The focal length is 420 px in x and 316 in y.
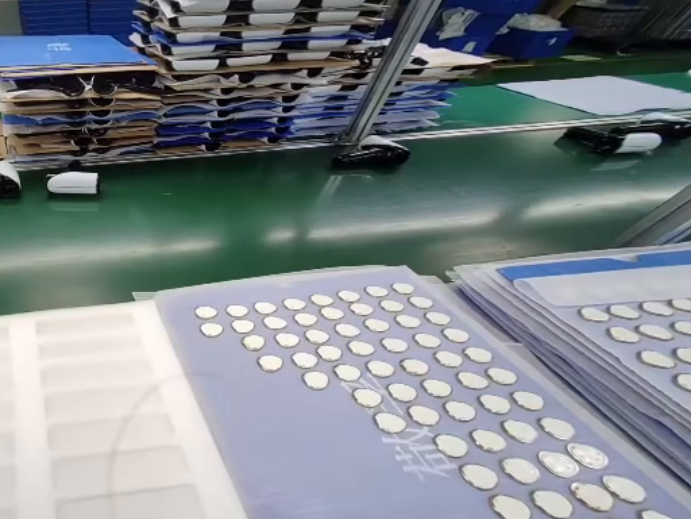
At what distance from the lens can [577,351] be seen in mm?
730

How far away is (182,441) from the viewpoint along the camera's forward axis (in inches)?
15.75

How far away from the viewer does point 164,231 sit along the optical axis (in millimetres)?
1400

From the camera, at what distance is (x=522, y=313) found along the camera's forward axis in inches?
29.96

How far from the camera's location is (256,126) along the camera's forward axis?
1.133 metres

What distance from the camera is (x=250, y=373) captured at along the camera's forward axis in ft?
1.717

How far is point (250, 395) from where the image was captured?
50.0 centimetres

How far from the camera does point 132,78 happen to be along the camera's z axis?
86.1cm

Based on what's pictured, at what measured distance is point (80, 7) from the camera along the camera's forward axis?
272.5 cm
